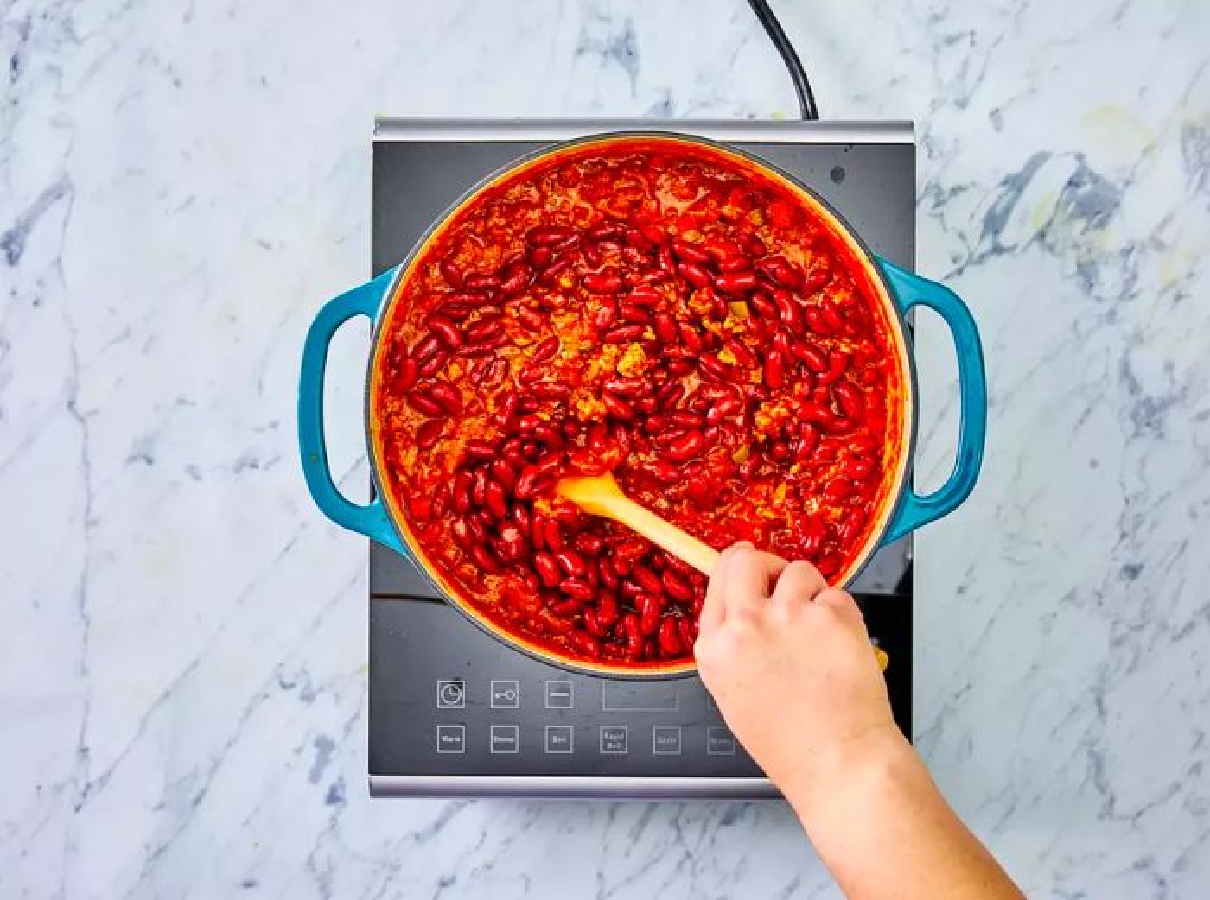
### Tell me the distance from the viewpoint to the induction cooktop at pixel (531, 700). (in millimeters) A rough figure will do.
Roughly 978 mm.

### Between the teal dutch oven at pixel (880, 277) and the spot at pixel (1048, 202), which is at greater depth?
The spot at pixel (1048, 202).

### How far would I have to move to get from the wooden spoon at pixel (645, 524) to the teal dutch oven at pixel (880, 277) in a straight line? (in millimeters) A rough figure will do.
Roughly 164 mm.

